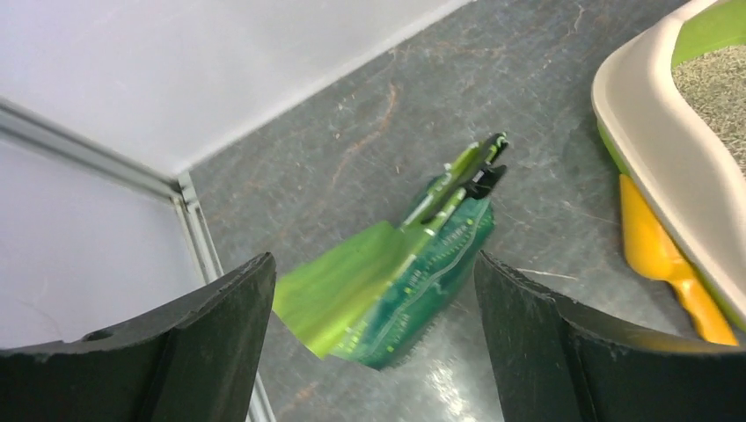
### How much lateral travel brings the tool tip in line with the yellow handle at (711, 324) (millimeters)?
Roughly 326 millimeters to the right for the yellow handle at (711, 324).

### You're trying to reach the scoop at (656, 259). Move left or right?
The answer is right.

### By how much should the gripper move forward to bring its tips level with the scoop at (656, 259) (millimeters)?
Around 120 millimeters forward.

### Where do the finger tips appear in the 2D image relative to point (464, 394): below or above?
In the 2D image, the finger tips are above point (464, 394).

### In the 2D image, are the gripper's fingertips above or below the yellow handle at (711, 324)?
In the 2D image, the gripper's fingertips are above the yellow handle at (711, 324).

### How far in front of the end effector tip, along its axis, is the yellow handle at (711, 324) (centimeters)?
About 6.7 centimeters, forward only.

